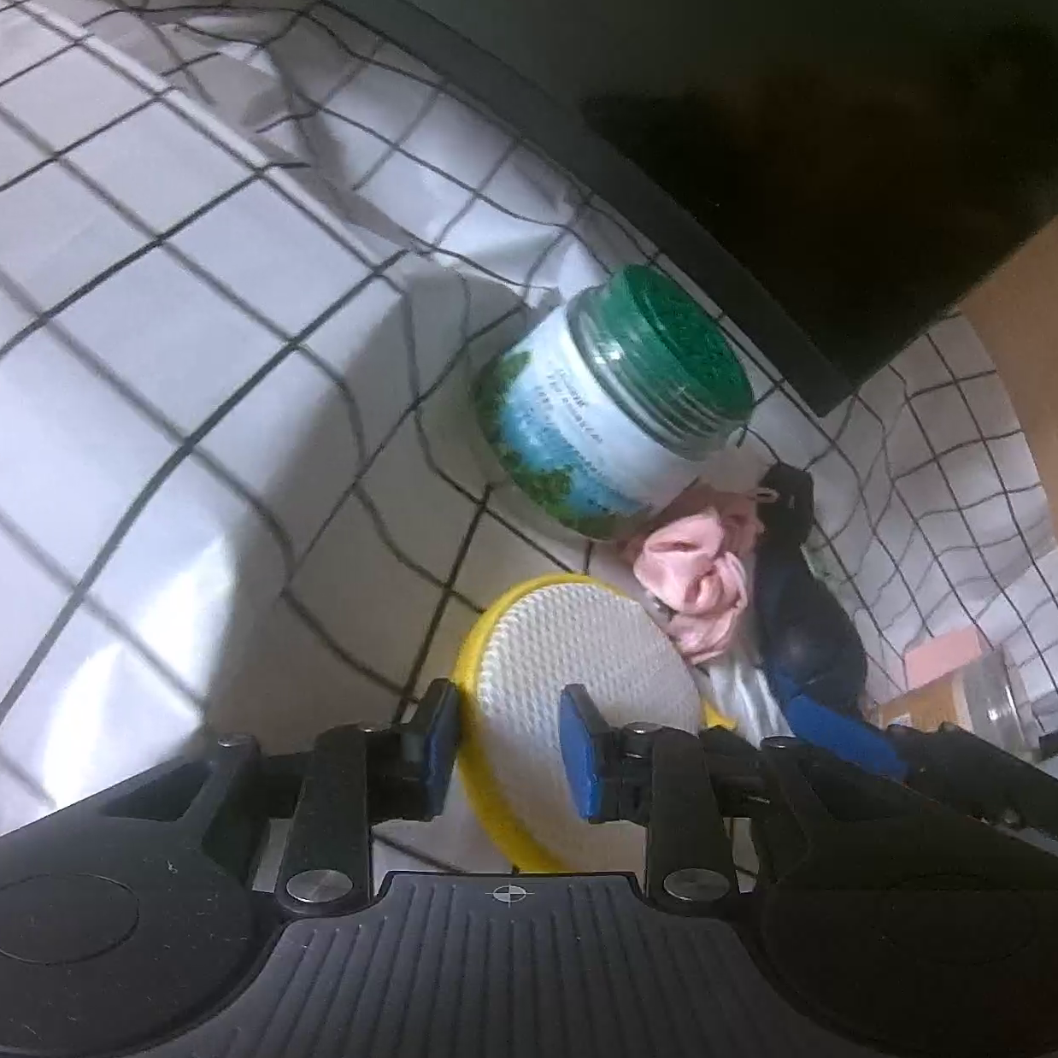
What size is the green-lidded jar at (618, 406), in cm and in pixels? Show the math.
Actual span ~ 7.2 cm
Opposite edges: (547, 317), (682, 488)
Apparent span = sqrt((682 - 547)**2 + (488 - 317)**2) = 218 px
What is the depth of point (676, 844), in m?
0.069
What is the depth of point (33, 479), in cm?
10.2
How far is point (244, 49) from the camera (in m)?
0.207
